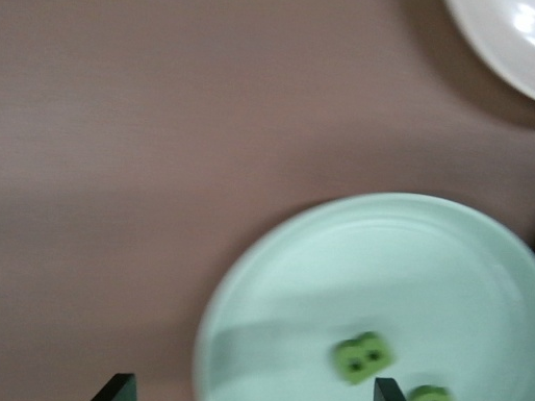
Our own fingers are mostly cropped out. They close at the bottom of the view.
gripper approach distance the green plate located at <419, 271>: 5.8 centimeters
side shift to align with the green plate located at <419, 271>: Right by 8.5 centimeters
